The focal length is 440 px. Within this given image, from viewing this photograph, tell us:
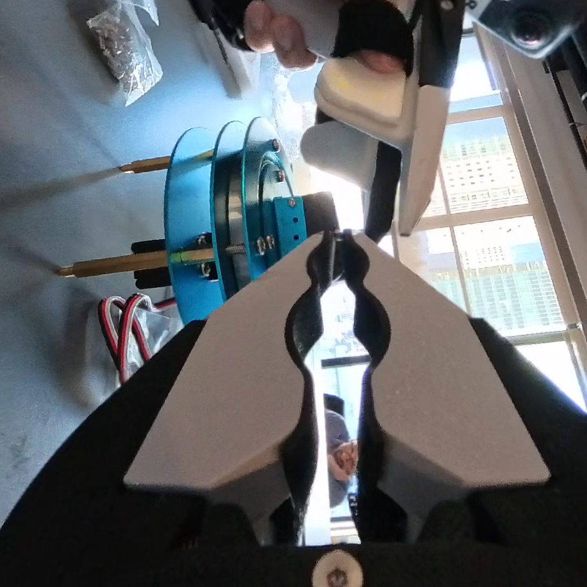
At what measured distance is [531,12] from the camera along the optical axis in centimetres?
22.3

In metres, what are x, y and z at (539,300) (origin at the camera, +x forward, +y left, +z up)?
(3.471, -2.090, -0.051)

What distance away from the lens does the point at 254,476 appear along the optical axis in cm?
6.9

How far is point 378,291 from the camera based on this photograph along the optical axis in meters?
0.102

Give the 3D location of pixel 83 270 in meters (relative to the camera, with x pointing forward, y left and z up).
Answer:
(0.169, 0.074, 0.009)

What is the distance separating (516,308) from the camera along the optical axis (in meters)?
3.510

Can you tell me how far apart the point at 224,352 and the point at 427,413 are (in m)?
0.041

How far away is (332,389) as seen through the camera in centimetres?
370.5

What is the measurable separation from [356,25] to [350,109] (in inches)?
1.39

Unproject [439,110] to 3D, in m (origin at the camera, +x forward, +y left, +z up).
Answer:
(0.182, -0.065, 0.081)

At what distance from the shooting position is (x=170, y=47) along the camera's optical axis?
0.955ft

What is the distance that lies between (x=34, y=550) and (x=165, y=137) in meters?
0.248

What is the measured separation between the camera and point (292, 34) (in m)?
0.212

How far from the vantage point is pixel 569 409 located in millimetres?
71

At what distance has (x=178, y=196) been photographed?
0.542 ft
